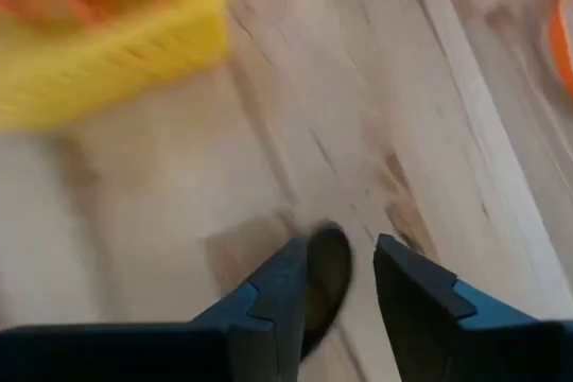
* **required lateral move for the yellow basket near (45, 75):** left
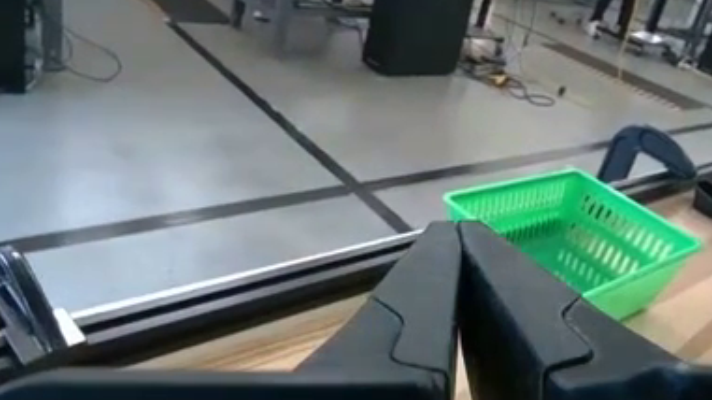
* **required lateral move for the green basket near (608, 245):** right
